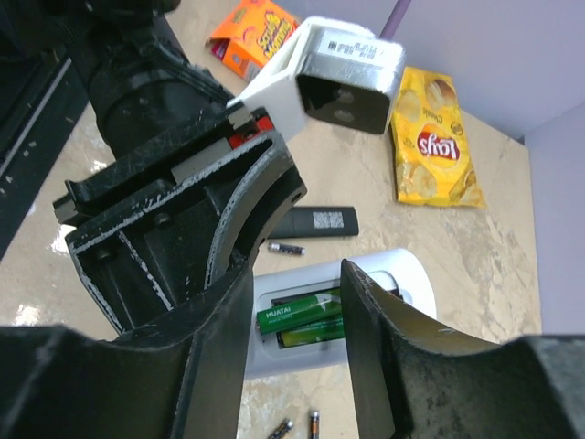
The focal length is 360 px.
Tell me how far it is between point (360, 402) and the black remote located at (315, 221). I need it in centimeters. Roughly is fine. 33 cm.
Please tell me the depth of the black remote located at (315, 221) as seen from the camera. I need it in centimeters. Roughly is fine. 43 cm.
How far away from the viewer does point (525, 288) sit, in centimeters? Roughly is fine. 58 cm.
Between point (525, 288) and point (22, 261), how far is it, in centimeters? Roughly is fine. 67 cm.
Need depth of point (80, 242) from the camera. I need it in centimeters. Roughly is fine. 15 cm.
